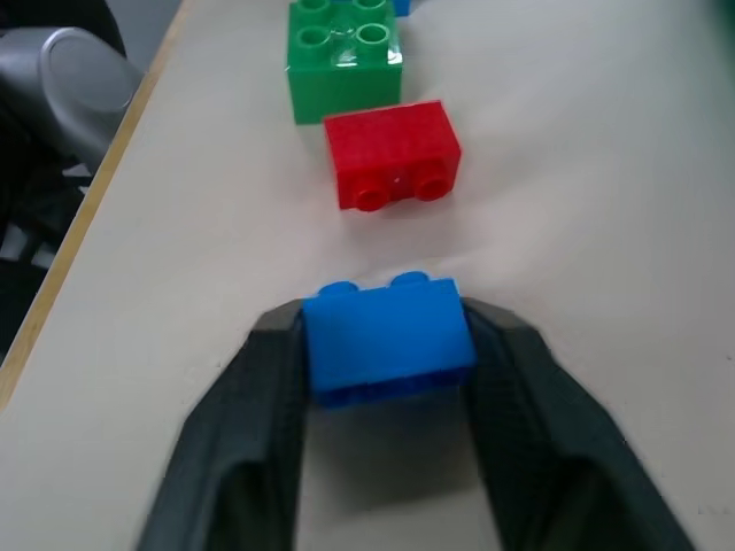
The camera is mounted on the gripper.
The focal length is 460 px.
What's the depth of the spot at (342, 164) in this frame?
10.8 cm
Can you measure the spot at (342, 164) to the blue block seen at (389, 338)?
4.6 cm
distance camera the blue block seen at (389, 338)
8.4 cm
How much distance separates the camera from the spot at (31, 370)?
10.5 cm
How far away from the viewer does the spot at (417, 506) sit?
8.6 cm
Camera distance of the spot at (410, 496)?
8.7 cm
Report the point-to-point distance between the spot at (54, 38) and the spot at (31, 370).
28.9 cm
